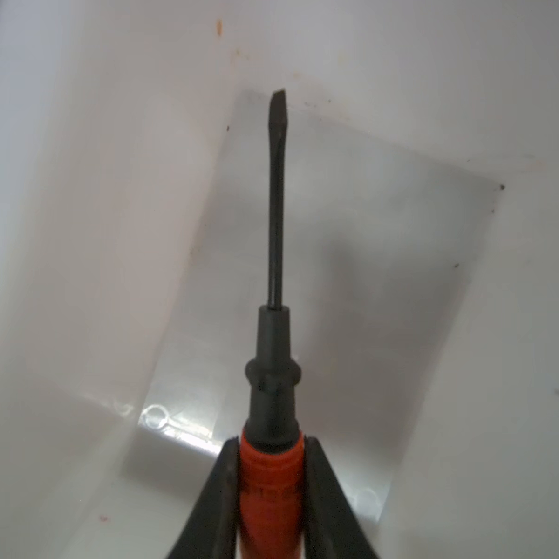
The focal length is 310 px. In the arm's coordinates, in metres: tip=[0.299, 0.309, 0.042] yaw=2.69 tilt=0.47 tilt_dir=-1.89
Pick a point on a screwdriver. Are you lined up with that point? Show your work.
Screwdriver: pixel (275, 338)
Spot straight below the gripper: (274, 456)
Error right in the image ≈ 0.000 m
Error up in the image ≈ 0.036 m
Image right, in the arm's axes = (cos(yaw), sin(yaw)) = (cos(2.69), sin(2.69)) = (-0.900, 0.436)
Image up, in the arm's axes = (-sin(yaw), cos(yaw)) = (-0.436, -0.900)
Move = error right · image right + error up · image up = 0.000 · (-0.900, 0.436) + 0.036 · (-0.436, -0.900) = (-0.016, -0.032) m
New position = tip + move = (0.299, 0.309) + (-0.016, -0.032) = (0.283, 0.277) m
Distance to move = √((-0.016)² + (-0.032)²) = 0.036 m
Lined up (within 0.02 m)? 0.036 ≥ 0.02, so no
